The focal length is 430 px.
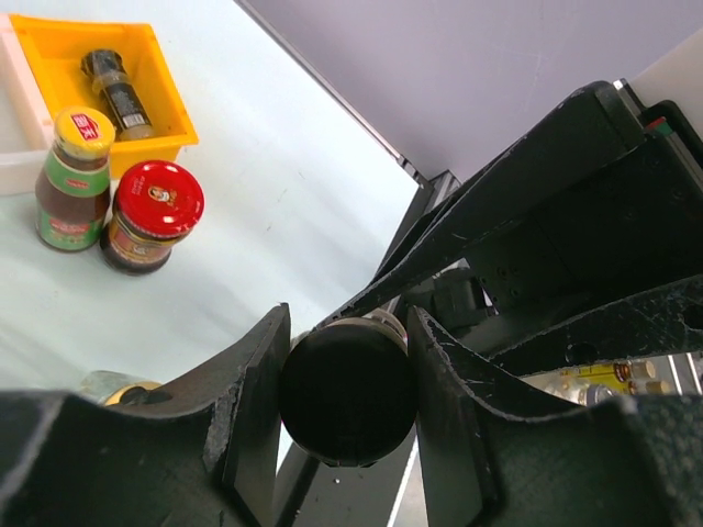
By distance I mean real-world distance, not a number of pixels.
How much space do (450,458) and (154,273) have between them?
439 millimetres

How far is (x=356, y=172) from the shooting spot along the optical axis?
2.222 feet

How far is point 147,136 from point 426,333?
441mm

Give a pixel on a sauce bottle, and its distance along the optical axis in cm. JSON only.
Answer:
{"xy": [71, 181], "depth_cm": 31.0}

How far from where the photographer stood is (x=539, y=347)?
143 mm

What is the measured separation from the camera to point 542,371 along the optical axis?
0.144 metres

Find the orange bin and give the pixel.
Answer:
[44,48]

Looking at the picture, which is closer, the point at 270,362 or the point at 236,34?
the point at 270,362

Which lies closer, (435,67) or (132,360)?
(132,360)

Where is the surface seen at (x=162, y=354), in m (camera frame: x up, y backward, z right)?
(-0.089, -0.435, -0.197)

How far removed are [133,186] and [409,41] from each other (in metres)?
0.509

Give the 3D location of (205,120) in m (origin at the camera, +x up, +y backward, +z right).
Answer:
(0.188, -0.546, -0.191)

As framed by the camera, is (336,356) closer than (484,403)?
No

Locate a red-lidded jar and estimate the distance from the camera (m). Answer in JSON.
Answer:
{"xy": [154, 215], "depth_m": 0.339}

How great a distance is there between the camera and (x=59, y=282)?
1.318ft

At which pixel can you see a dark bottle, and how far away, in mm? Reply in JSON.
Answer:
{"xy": [120, 90], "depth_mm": 450}

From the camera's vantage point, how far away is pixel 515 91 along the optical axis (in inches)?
25.98

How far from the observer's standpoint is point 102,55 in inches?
17.64

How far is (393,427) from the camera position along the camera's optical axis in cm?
12.0

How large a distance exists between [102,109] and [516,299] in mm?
487

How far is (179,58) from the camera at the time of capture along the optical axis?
1.806ft
